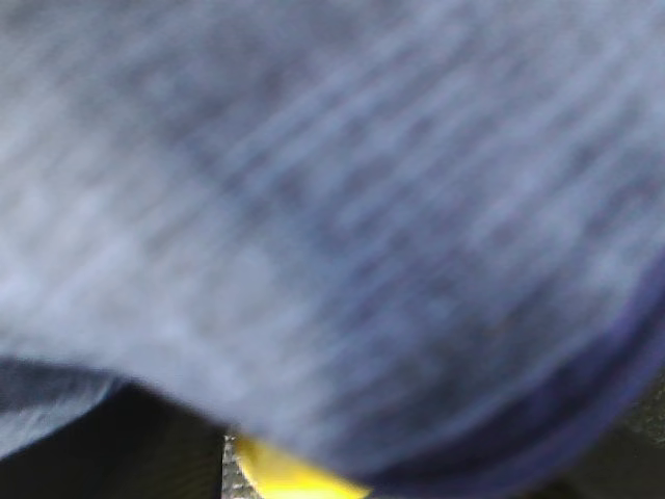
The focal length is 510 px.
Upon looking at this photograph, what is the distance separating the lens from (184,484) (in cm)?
7.6

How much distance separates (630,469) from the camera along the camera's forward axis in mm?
60

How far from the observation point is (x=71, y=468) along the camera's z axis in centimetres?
6.2

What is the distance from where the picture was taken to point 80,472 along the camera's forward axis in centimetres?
6.1

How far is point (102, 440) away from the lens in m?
0.069

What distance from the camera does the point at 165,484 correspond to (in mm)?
68

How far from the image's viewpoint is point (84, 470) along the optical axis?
0.061m

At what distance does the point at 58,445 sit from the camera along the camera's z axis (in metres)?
0.068
